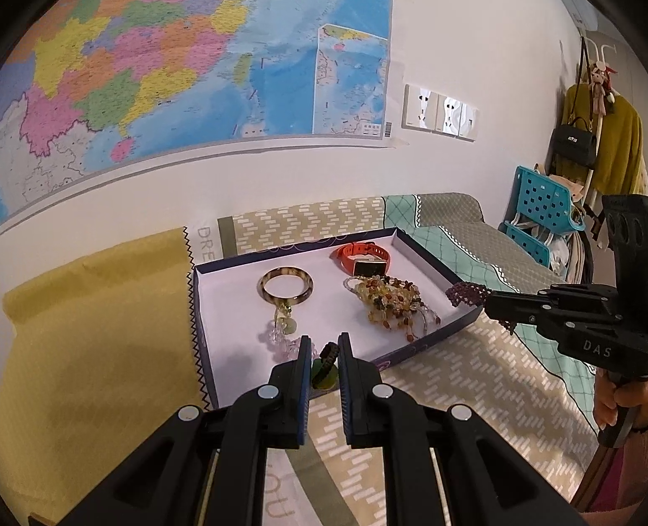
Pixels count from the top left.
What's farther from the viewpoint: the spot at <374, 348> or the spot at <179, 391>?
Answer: spot at <374, 348>
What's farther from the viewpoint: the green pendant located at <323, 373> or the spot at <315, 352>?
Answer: spot at <315, 352>
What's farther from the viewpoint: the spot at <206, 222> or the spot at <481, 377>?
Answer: spot at <206, 222>
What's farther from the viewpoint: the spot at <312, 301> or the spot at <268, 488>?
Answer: spot at <312, 301>
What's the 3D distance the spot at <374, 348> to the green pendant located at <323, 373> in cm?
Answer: 13.6
